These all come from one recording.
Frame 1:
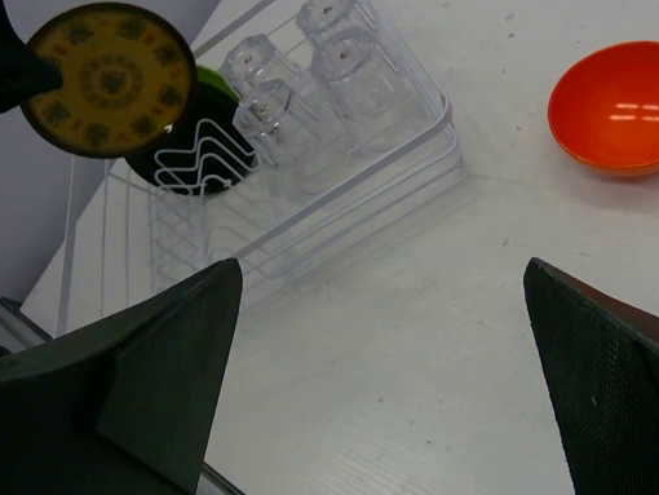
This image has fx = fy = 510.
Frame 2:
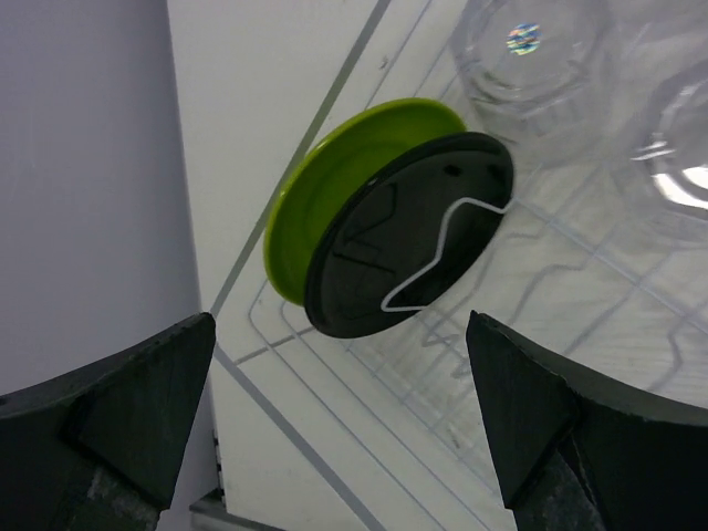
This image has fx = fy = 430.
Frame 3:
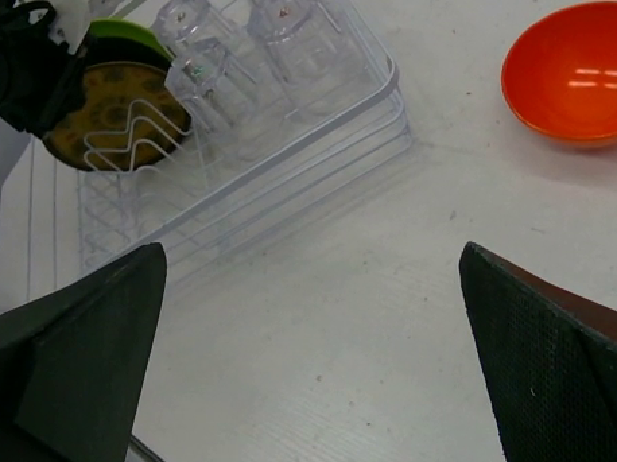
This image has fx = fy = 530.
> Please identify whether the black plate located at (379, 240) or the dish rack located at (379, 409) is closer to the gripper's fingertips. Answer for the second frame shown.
The black plate
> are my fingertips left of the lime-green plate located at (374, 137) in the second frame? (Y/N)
Y
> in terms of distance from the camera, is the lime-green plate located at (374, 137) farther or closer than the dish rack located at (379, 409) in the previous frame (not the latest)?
Closer
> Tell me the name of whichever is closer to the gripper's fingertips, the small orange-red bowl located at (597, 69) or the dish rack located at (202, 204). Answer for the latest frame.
The dish rack
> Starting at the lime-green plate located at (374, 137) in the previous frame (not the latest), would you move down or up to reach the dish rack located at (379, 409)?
Down
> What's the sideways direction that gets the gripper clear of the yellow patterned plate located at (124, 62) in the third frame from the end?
Right
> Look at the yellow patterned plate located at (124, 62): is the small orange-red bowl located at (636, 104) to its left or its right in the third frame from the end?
Right
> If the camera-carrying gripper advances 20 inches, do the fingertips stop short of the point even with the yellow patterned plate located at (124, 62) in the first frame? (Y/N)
N
